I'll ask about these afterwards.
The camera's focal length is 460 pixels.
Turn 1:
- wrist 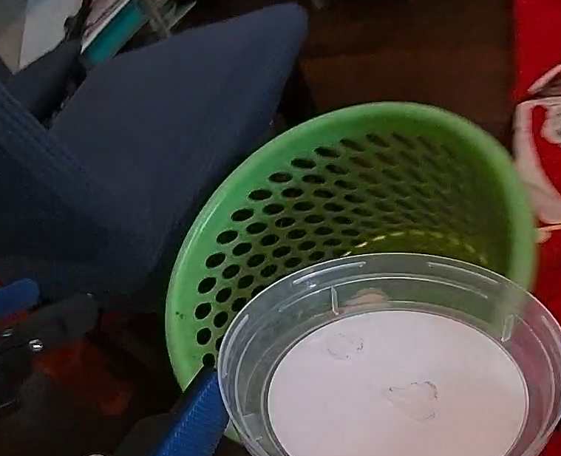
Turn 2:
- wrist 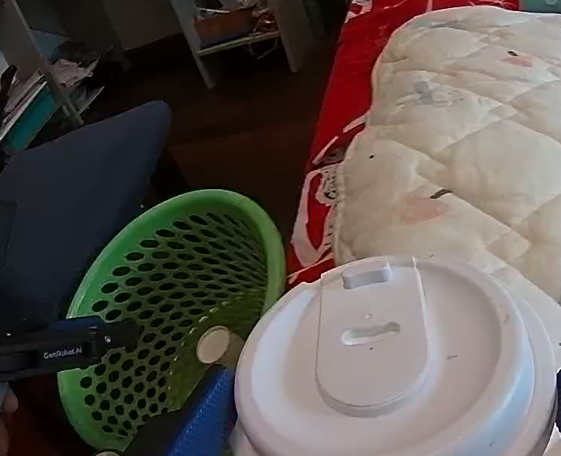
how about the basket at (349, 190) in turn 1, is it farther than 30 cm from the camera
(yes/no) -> Yes
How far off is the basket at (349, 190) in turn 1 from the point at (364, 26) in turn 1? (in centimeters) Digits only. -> 109.4
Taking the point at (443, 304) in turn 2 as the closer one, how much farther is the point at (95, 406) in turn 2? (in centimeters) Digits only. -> 29.5
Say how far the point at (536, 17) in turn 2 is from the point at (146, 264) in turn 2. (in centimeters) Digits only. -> 49.9
